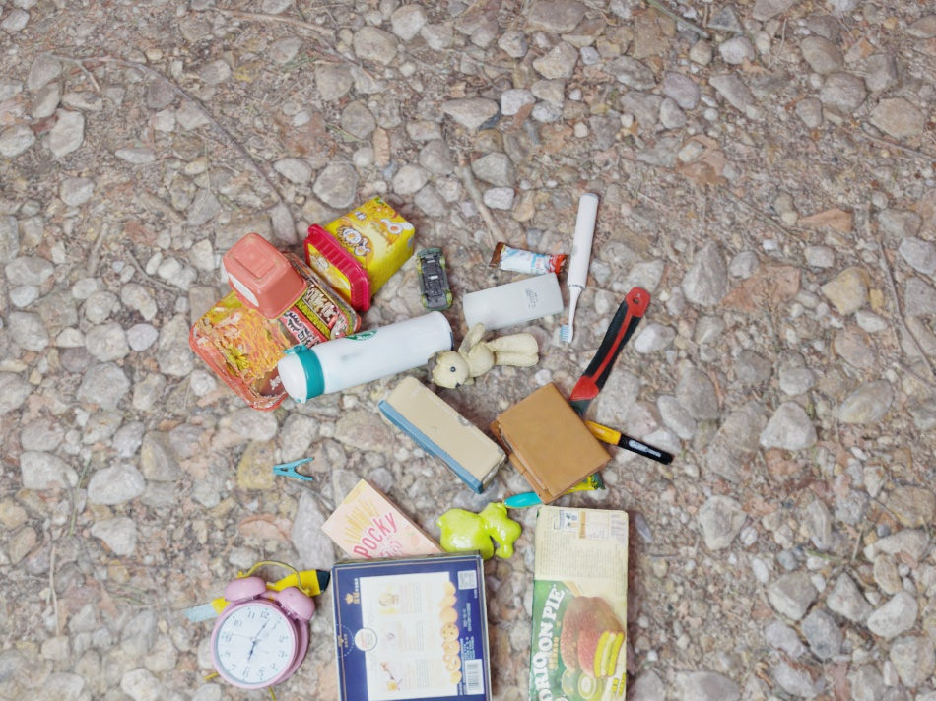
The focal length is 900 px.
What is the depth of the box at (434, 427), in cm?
116.0
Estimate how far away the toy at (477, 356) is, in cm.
118.3
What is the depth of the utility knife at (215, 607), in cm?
113.8
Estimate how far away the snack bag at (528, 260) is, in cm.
126.0
